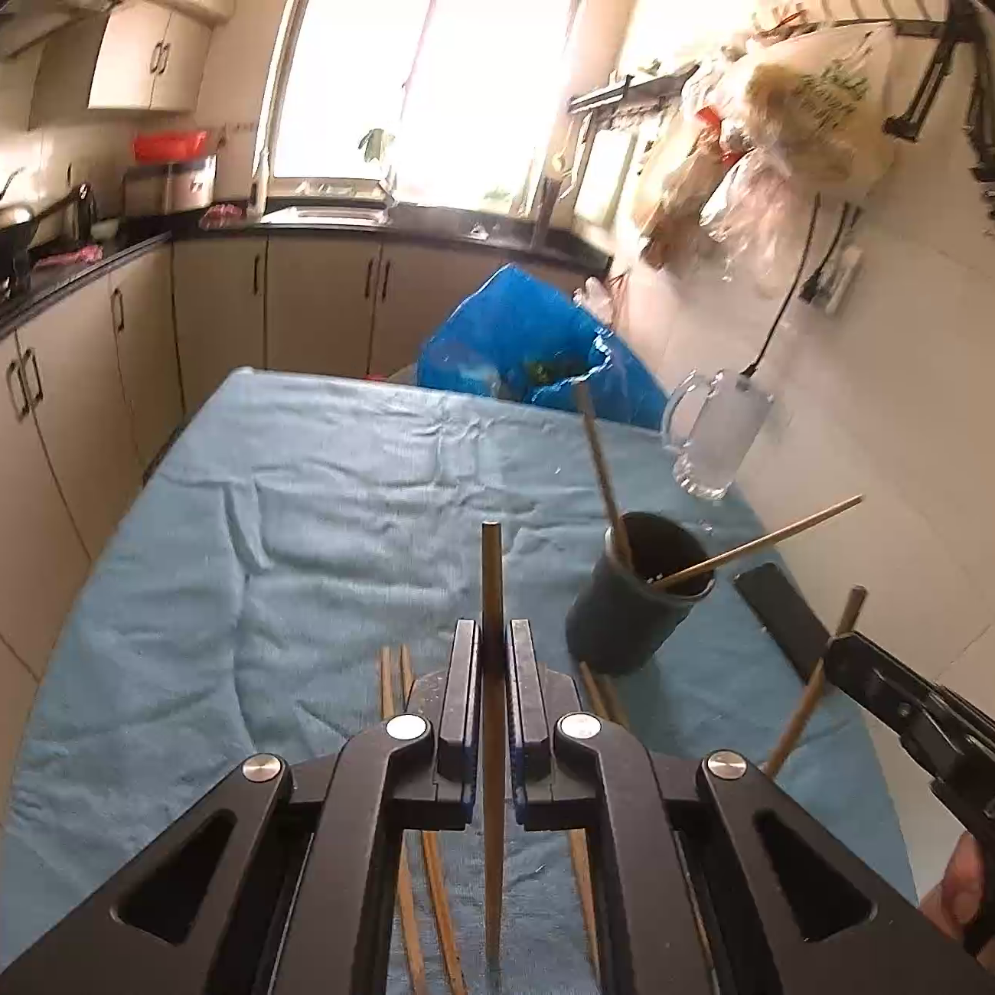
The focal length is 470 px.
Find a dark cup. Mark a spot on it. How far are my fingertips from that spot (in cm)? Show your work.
Where the fingertips would meet: at (492, 635), depth ≈ 13.1 cm
Dark cup: at (618, 620), depth ≈ 30.0 cm
Forward = object depth - fingertip depth = 30.0 - 13.1 = 16.9 cm
Right of the fingertips ≈ 8.4 cm
Down from the fingertips ≈ 3.7 cm
Straight-line distance = √(forward² + right² + down²) = √(16.9² + 8.4² + 3.7²) = 19.2 cm
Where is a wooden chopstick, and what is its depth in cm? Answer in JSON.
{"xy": [703, 568], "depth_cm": 29.9}
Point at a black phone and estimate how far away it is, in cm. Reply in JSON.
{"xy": [767, 592], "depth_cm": 43.9}
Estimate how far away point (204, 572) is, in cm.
31.4
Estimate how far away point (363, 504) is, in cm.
41.5
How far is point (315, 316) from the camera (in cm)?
134.4
